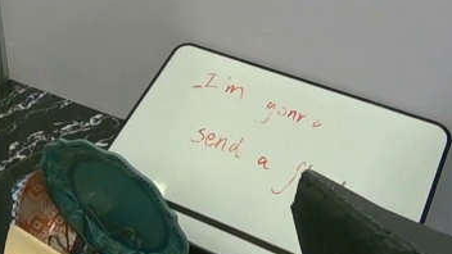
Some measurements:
[request] Looking down the gripper's axis, how far ahead of the tips is the teal plate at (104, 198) (millimetres)?
[reply] 218 millimeters more.
[request] How far to the left or right of where the gripper is pointing is the teal plate (millimetres)?
[reply] For the teal plate: 54 millimeters to the left.
